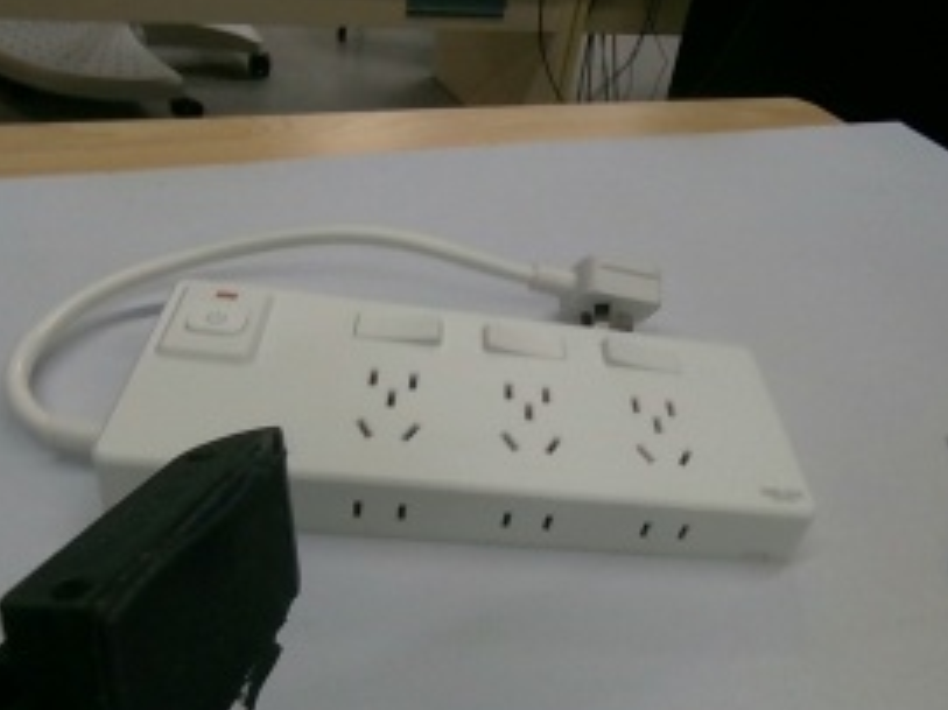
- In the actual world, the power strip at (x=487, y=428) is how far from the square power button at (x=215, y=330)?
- approximately 9.3 centimetres
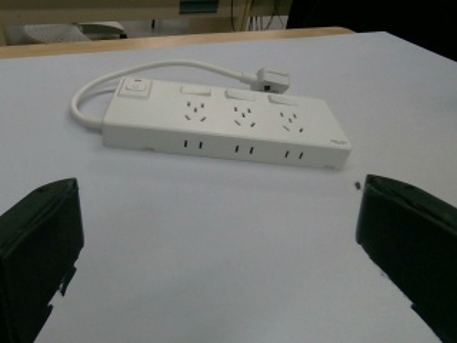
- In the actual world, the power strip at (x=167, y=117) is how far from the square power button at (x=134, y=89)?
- approximately 5.2 centimetres
